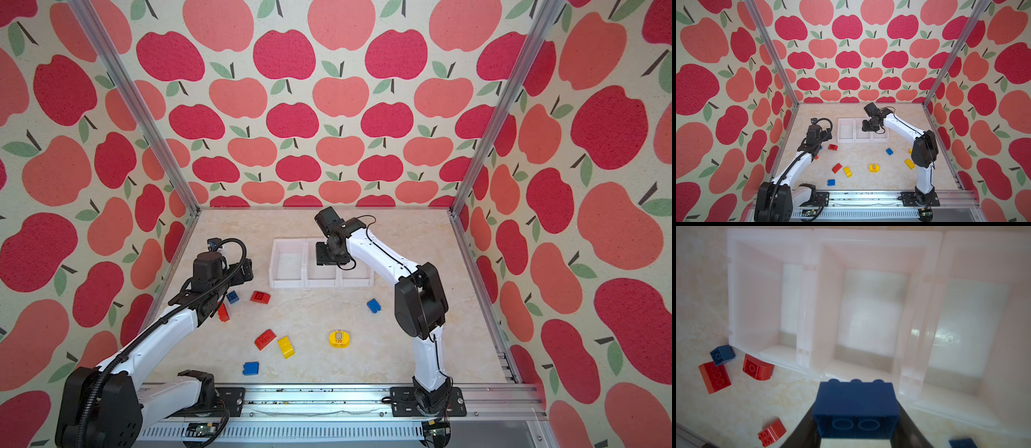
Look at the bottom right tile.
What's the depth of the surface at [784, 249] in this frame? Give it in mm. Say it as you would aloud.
one hundred sixty-three millimetres
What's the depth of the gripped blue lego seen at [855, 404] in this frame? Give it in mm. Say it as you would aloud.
sixty-five millimetres
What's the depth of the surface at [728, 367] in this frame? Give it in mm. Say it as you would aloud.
two hundred ninety-nine millimetres
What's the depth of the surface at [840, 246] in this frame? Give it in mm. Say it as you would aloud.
one hundred twenty-seven millimetres
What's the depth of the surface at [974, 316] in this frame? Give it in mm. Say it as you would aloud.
one hundred sixty-five millimetres
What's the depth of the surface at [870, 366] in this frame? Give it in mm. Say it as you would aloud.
two hundred six millimetres
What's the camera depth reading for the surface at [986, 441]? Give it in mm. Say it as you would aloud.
one hundred eighty-three millimetres
